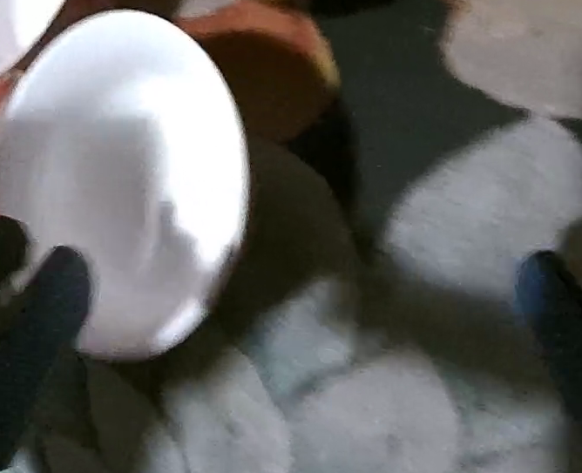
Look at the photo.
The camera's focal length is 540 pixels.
- camera depth of point (197, 29) (inches): 7.9
- depth of point (458, 314) (inches): 6.2
- point (580, 153) to point (35, 219) dist (inches): 7.4
- estimated depth of point (87, 243) (inches): 7.7
- point (529, 65) distance from lens (inches): 5.8
- range point (102, 147) to point (529, 65) (inches): 6.0
